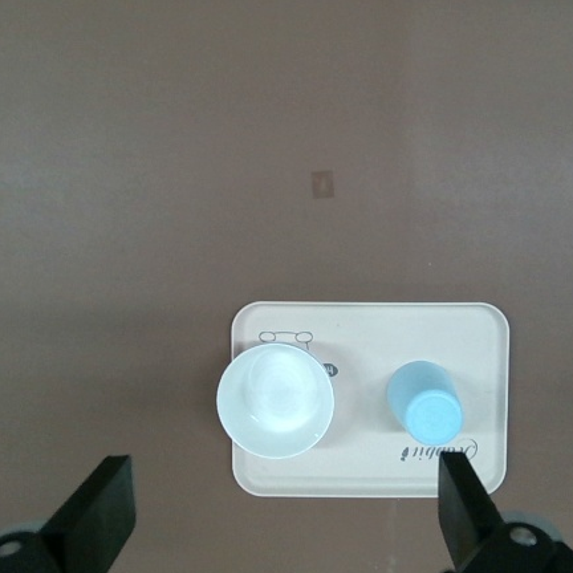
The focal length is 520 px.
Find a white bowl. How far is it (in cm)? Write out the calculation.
Position in the image: (273, 391)
Opposite edges: (216, 400), (333, 400)
Size in pixels = 333 - 216 = 117 px
Real size ~ 12.0 cm
Depth = focal length * real size / size in pixels = 520 * 12.0 / 117 = 53.3 cm
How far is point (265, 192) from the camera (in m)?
0.568
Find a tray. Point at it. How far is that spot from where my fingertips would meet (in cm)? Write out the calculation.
Where the fingertips would meet: pixel (288, 462), depth ~ 16.4 cm
Tray: pixel (365, 455), depth ~ 57.9 cm
Ahead = object depth - fingertip depth = 57.9 - 16.4 = 41.5 cm
Right of the fingertips ~ 6.0 cm
Down from the fingertips ~ 14.9 cm
Straight-line distance = sqrt(ahead**2 + right**2 + down**2) = sqrt(41.5**2 + 6.0**2 + 14.9**2) = 44.5 cm
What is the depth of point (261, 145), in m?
0.566
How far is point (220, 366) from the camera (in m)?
0.578
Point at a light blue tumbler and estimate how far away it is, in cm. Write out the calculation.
Position in the image: (425, 402)
Opposite edges: (397, 418), (454, 389)
Size in pixels = sqrt((454 - 397)**2 + (418 - 389)**2) = 64 px
Real size ~ 6.2 cm
Depth = focal length * real size / size in pixels = 520 * 6.2 / 64 = 50.4 cm
